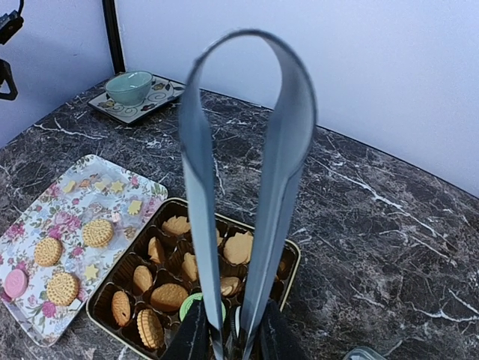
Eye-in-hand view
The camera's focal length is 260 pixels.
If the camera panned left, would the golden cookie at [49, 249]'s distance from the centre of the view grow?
No.
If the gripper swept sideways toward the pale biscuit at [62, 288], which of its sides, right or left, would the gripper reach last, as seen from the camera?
Left.
